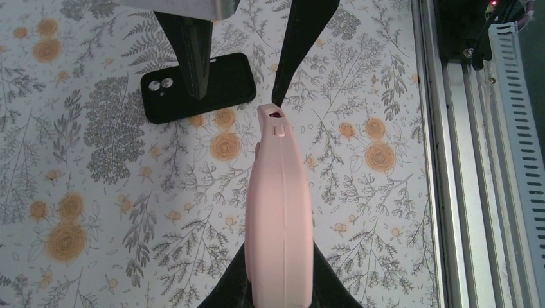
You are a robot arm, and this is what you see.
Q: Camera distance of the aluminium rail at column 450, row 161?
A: Roughly 36.4 centimeters.
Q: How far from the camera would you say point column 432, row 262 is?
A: 32.9 centimeters, roughly.
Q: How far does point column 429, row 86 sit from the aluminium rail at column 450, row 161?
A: It's about 11.2 centimeters.
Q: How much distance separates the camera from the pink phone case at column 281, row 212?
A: The pink phone case at column 281, row 212 sits about 6.3 centimeters away.
